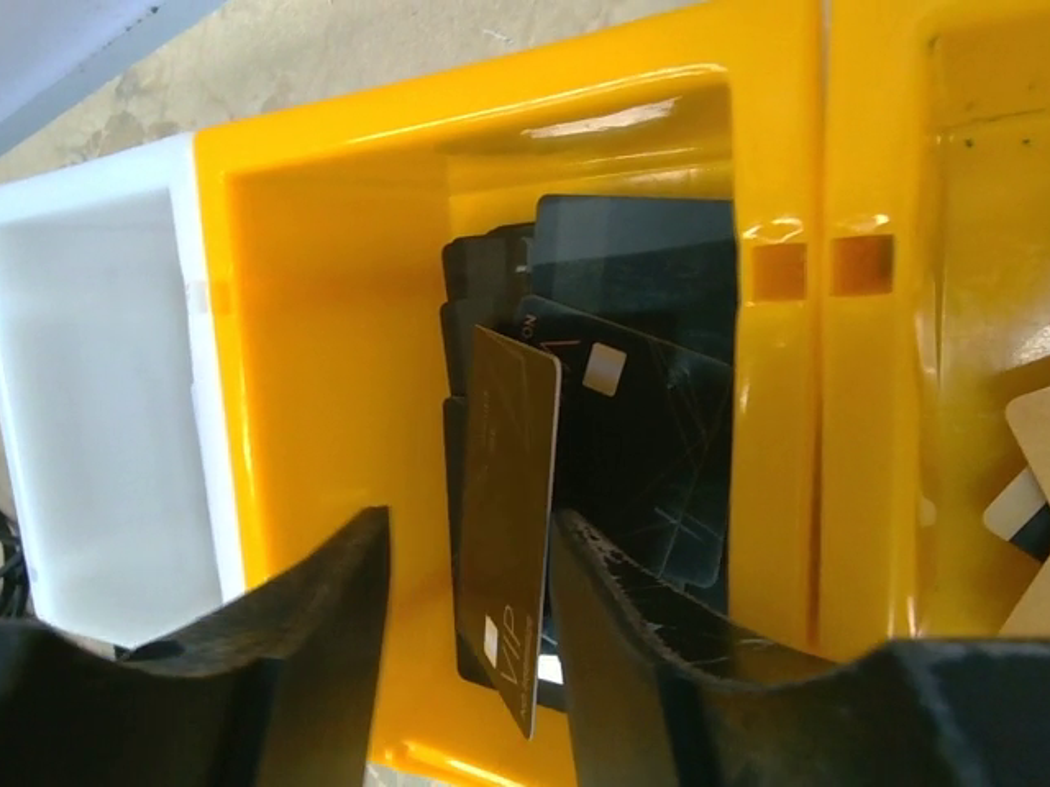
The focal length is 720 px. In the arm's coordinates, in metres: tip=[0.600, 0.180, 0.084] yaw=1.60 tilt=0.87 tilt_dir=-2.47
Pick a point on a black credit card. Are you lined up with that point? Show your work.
Black credit card: pixel (645, 427)
Where the gripper would land if lowered vertically: (513, 509)
Gap right in the image ≈ 0.023 m
Gap up in the image ≈ 0.018 m
Image right, in the arm's axes = (cos(yaw), sin(yaw)) = (cos(1.60), sin(1.60)) = (-0.029, 1.000)
Image up, in the arm's axes = (-sin(yaw), cos(yaw)) = (-1.000, -0.029)
Move = gap right · image right + gap up · image up = 0.023 · (-0.029, 1.000) + 0.018 · (-1.000, -0.029) = (-0.019, 0.022) m
New position = tip + move = (0.600, 0.180) + (-0.019, 0.022) = (0.581, 0.202) m
Distance to move = √((-0.019)² + 0.022²) = 0.029 m
Lined up (within 0.02 m)? 0.029 ≥ 0.02, so no
